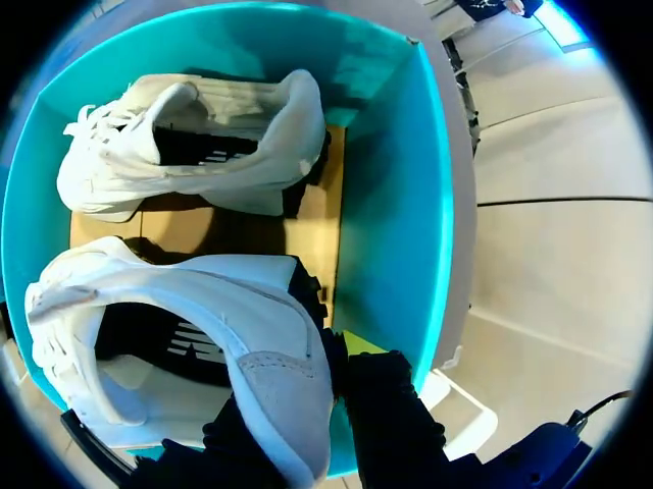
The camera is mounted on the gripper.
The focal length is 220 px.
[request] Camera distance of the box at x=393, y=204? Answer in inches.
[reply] 5.0 in.
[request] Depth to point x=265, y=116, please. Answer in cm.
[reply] 13.1 cm.
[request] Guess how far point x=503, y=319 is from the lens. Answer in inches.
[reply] 34.2 in.
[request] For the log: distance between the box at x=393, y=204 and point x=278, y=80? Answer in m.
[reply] 0.139 m.
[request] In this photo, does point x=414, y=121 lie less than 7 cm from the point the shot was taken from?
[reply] No.
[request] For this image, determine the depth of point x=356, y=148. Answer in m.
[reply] 0.184 m.
